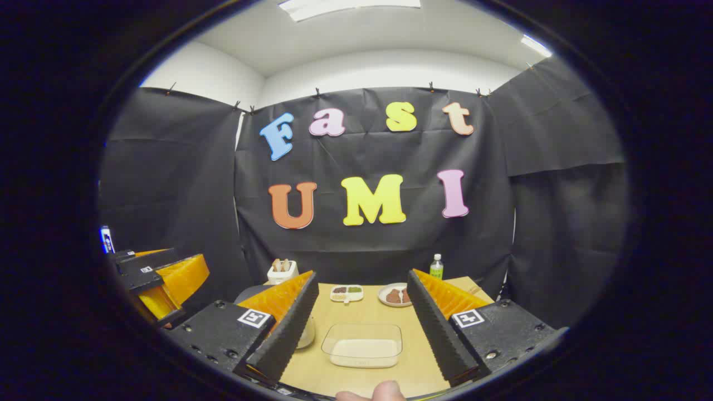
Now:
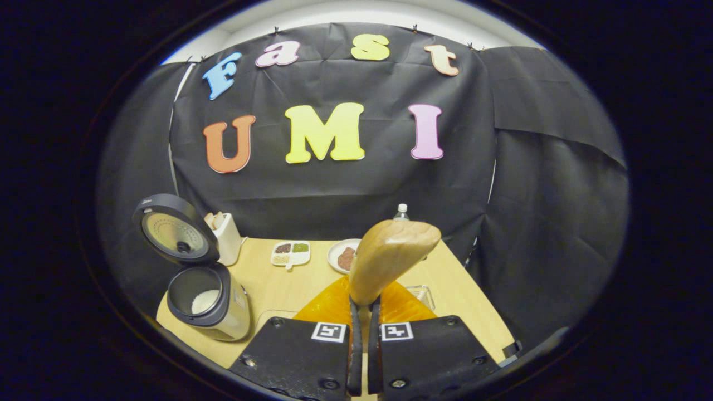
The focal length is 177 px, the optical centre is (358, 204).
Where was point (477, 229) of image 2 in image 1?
[505, 268]
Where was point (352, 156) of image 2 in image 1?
[396, 219]
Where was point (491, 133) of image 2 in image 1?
[506, 181]
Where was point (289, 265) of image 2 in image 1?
[347, 301]
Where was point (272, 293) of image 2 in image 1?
[332, 320]
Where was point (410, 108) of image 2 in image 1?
[438, 175]
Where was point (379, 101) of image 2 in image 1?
[414, 171]
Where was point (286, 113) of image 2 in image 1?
[342, 183]
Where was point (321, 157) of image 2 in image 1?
[371, 221]
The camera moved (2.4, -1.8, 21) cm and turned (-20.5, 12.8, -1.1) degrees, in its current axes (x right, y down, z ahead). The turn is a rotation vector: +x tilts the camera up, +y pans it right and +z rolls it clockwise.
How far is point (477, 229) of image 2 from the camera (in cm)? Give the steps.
In image 1: (505, 268)
Lens distortion: too large to triangulate
Depth ≈ 92.8 cm
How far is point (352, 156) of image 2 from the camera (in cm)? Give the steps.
In image 1: (396, 219)
Lens distortion: too large to triangulate
Depth ≈ 77.6 cm
